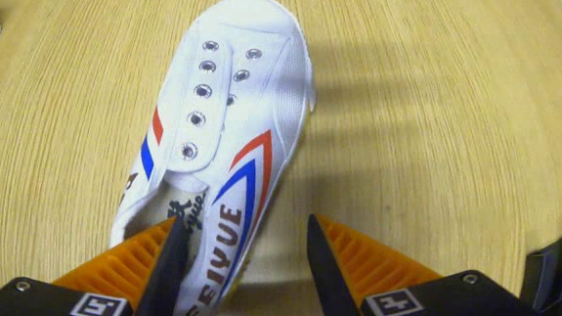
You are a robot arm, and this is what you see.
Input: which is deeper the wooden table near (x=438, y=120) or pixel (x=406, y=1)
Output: That's pixel (x=406, y=1).
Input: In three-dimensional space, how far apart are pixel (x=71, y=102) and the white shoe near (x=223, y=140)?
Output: Around 146 millimetres, point to point.
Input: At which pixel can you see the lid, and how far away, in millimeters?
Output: I don't see the lid anywhere in the frame.
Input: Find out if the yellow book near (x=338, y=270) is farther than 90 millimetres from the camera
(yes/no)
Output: I don't see any yellow book in this image.
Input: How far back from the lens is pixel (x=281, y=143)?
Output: Pixel (x=281, y=143) sits about 167 millimetres away.
